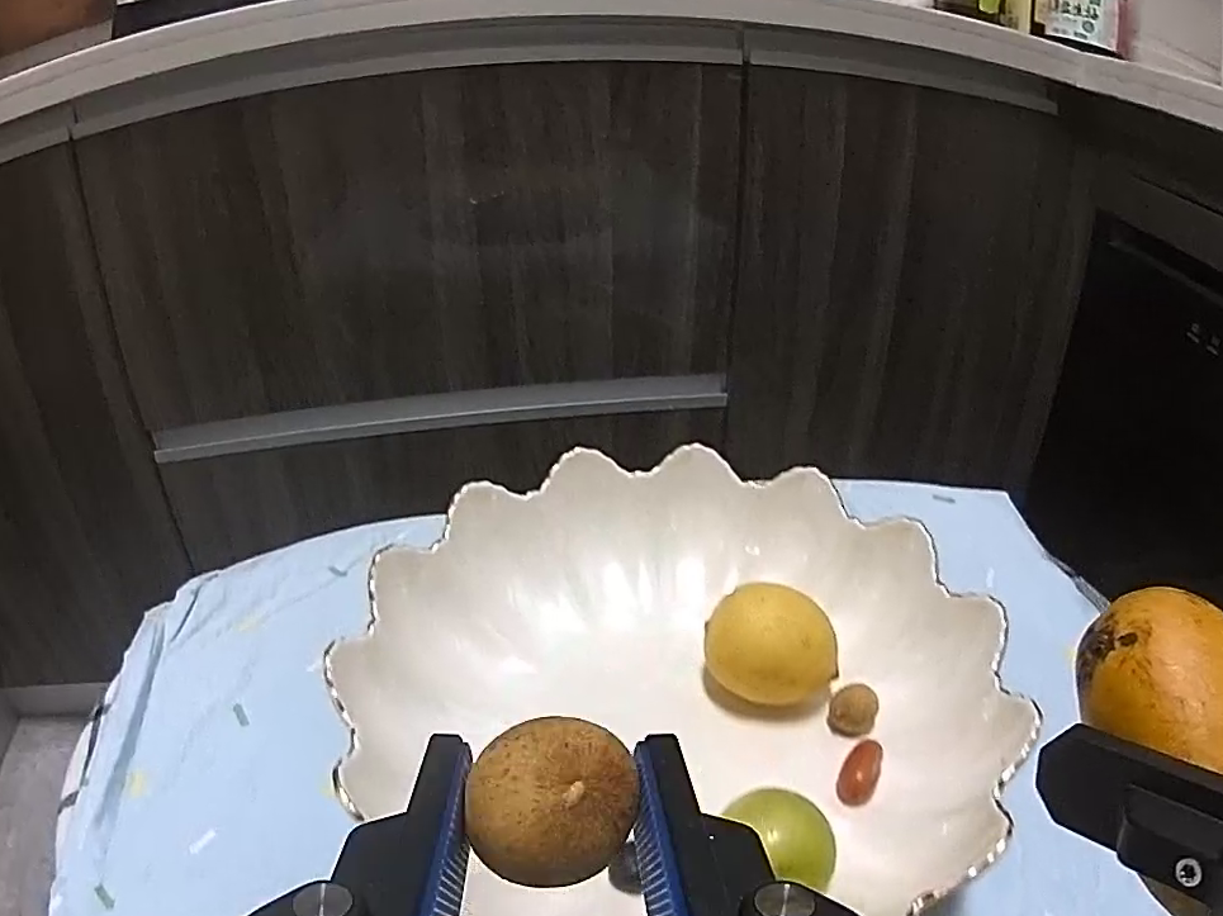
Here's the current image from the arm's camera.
(1) Determine whether the brown fruit at column 549, row 810 is wider than 5.8 cm. Answer yes or no.
Solution: No.
(2) Which object, the white scalloped bowl at column 570, row 598 or the brown fruit at column 549, row 810, has more distance to the camera? Answer in a sentence.
Solution: The farther one is the white scalloped bowl.
(3) What distance separates the brown fruit at column 549, row 810 from the white scalloped bowl at column 570, row 598? Tell me briefly.
Solution: Roughly 29.1 cm in a straight line.
